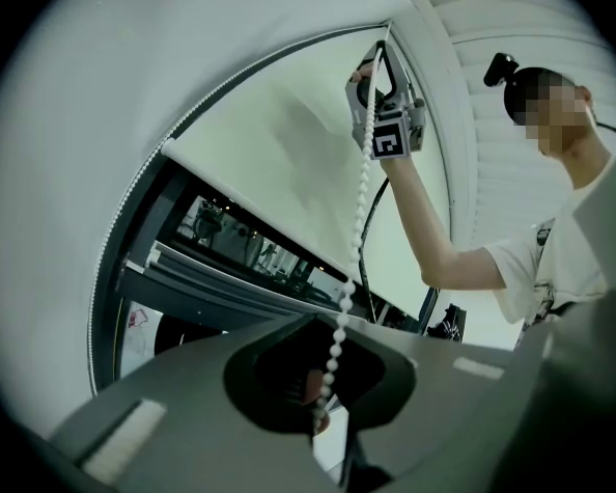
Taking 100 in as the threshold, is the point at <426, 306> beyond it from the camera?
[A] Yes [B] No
B
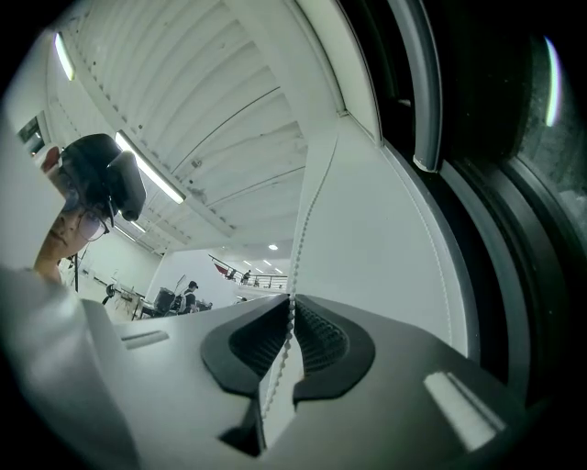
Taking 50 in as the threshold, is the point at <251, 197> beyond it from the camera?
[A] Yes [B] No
A
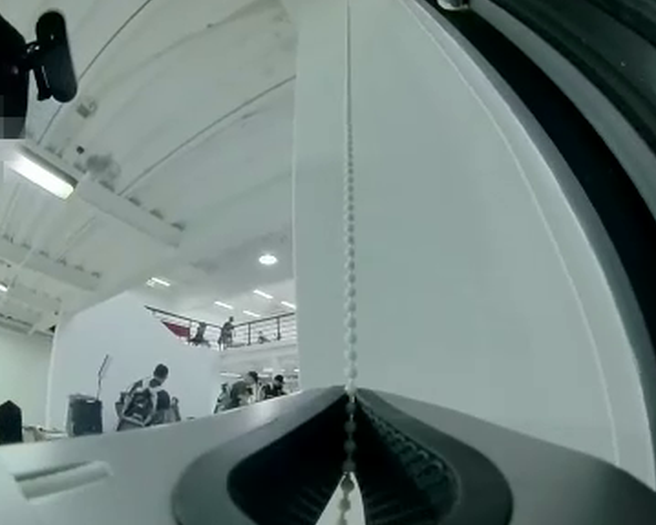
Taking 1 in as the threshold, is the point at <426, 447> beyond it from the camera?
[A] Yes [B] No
A
